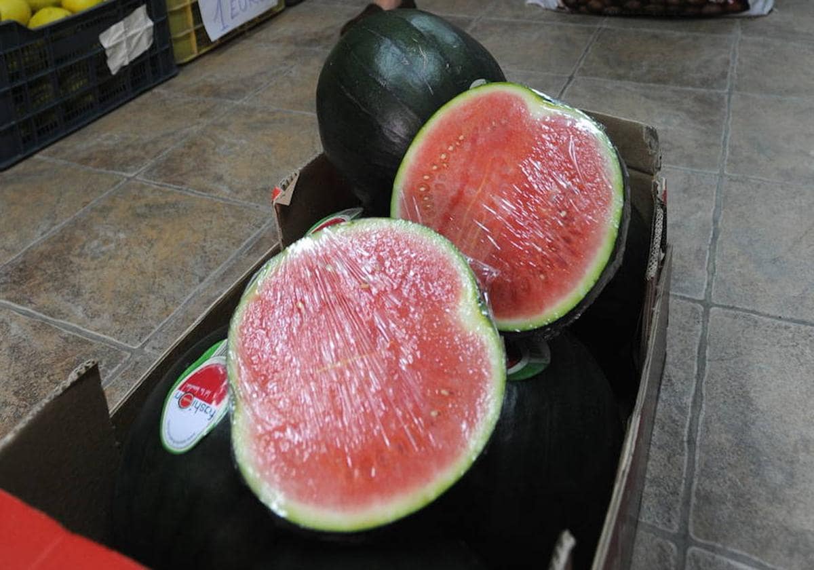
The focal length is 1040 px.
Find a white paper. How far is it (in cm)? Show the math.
Pixel: (127, 39)
Endpoints: (107, 66), (146, 7)
Span in pixels = sqrt((146 - 107)^2 + (66 - 7)^2) = 71 px
True span ≈ 13.8 cm
Distance = focal length * true span / span in pixels = 1040 * 13.8 / 71 = 202.1 cm
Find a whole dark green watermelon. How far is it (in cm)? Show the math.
Pixel: (391, 93)
Endpoints: (338, 169), (442, 17)
Span in pixels = sqrt((442 - 338)^2 + (169 - 17)^2) = 184 px
True span ≈ 20.0 cm
Distance = focal length * true span / span in pixels = 1040 * 20.0 / 184 = 113.0 cm
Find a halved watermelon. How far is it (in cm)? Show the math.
Pixel: (361, 374)
Endpoints: (315, 528), (408, 223)
Span in pixels = sqrt((408 - 315)^2 + (528 - 223)^2) = 319 px
True span ≈ 25.5 cm
Distance = focal length * true span / span in pixels = 1040 * 25.5 / 319 = 83.1 cm
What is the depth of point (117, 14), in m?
1.98
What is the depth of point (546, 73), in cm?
212.2
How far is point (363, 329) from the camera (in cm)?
84.8
